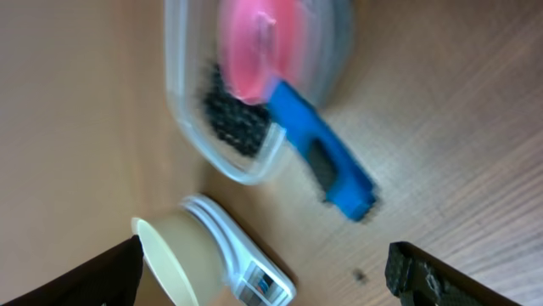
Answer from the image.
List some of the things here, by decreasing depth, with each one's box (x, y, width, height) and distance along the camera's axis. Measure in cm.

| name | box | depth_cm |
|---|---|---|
| white device | [180, 195, 116, 111] | 39.3 |
| white cup | [132, 211, 92, 95] | 33.7 |
| black granular material | [204, 64, 67, 93] | 22.9 |
| clear plastic container | [165, 0, 169, 184] | 20.1 |
| blue handled tool | [266, 80, 109, 141] | 11.4 |

